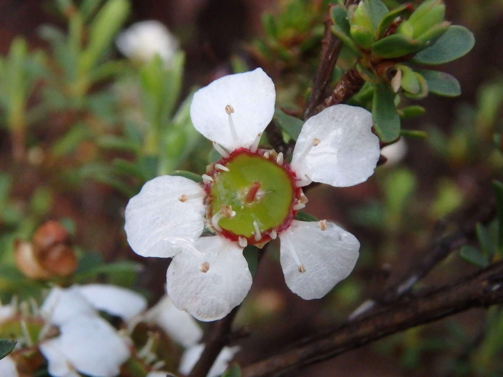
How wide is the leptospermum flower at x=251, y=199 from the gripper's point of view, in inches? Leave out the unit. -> 0.5
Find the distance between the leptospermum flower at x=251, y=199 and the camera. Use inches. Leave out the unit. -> 1.7
